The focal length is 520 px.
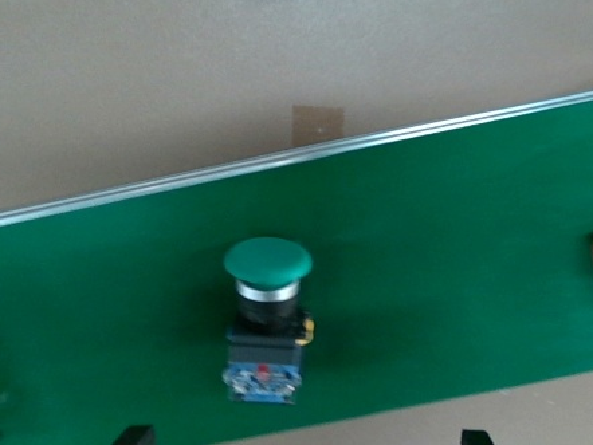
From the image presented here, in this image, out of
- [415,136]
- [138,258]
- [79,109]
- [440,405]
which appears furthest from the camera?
[440,405]

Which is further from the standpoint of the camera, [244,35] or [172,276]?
[244,35]

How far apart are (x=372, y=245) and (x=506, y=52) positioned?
5.37 inches

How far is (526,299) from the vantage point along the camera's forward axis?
253 millimetres

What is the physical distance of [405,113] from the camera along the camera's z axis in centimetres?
29.6

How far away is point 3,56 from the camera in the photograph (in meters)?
0.297

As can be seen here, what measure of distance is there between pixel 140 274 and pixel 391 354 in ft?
0.434

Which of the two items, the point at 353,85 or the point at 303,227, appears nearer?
the point at 303,227

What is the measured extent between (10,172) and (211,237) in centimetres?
14.6

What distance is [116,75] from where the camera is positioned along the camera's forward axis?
0.298m

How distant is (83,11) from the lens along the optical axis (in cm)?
28.8

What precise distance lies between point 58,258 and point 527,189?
0.736 ft

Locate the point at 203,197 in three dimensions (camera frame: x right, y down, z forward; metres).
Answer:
(-0.042, -0.011, 0.244)

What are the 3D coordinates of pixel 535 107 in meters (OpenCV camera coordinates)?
(0.108, -0.052, 0.227)

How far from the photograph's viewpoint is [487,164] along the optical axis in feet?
0.766

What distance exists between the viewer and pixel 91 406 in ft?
0.926

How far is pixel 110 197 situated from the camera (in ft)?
0.813

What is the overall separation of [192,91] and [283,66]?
0.053 m

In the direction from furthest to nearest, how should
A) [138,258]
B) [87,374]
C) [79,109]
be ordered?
[79,109], [87,374], [138,258]

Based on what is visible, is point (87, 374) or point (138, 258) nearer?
point (138, 258)

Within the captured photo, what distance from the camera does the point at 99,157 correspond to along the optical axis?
1.026ft

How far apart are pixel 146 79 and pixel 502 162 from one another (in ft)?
0.636

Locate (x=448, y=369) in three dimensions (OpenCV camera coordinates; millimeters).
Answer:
(81, 78, 267)
